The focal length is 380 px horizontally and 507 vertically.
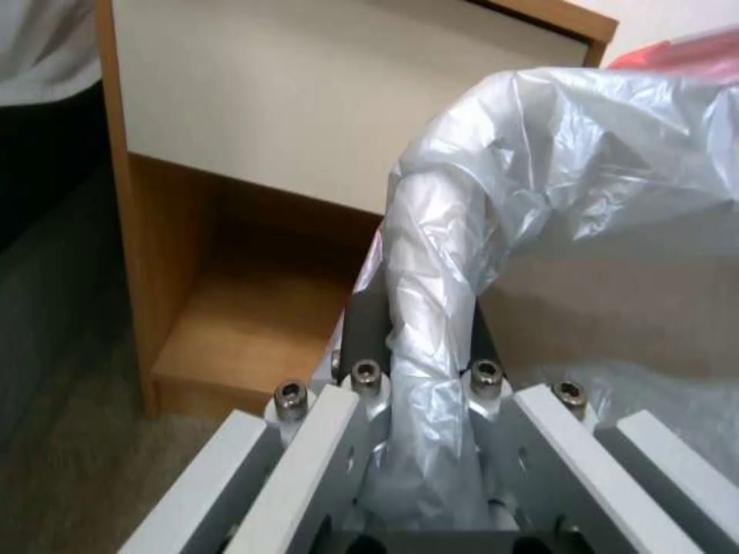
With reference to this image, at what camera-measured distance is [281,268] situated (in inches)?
23.63

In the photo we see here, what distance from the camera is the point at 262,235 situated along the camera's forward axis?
2.100 ft

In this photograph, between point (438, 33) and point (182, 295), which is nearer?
point (438, 33)

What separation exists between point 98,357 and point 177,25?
380mm

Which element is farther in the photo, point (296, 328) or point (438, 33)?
point (296, 328)

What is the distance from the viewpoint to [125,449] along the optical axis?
435mm

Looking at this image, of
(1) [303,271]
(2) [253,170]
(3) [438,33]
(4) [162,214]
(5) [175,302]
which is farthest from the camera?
(1) [303,271]

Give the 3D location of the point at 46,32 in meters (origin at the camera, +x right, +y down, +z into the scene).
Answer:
(-0.259, -0.146, 0.298)

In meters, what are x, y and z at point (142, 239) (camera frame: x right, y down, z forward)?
(-0.224, -0.026, 0.369)

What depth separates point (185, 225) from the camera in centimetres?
47.3

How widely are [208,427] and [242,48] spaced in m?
0.35

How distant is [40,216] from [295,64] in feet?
0.94

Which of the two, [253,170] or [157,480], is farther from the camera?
[157,480]

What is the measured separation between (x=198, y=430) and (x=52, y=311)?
0.660ft

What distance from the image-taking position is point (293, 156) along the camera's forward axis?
321 millimetres

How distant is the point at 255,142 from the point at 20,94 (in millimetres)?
171

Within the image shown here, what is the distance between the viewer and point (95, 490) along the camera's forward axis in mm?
401

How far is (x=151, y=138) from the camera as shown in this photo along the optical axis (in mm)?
313

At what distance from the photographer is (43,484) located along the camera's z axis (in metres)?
0.39

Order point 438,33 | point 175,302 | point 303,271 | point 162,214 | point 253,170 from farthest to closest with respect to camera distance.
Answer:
point 303,271, point 175,302, point 162,214, point 253,170, point 438,33

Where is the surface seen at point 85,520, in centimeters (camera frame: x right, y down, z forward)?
(-29.4, 19.1, 38.3)

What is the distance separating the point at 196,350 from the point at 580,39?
0.47 meters

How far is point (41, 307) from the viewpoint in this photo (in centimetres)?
42.2
